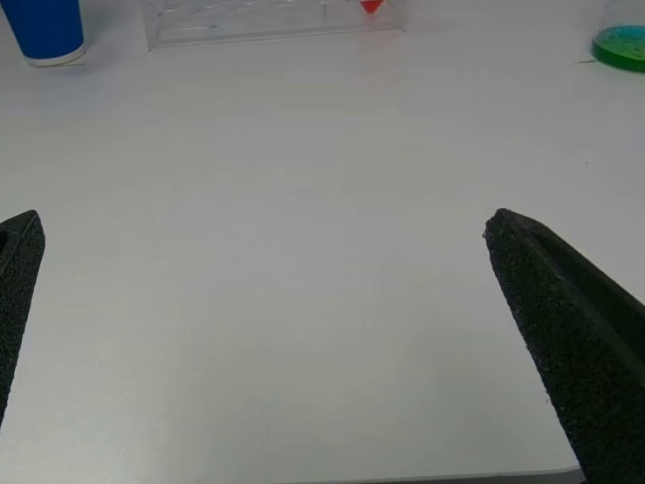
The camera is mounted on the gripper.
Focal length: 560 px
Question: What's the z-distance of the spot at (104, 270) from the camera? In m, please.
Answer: 0.295 meters

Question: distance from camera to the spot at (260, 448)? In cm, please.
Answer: 22.4 centimeters

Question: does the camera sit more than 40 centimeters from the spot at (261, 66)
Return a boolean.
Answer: true

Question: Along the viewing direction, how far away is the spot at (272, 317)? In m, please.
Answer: 0.275 meters

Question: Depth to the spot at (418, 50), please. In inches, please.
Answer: 20.3 inches

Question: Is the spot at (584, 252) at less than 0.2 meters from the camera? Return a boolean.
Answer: false

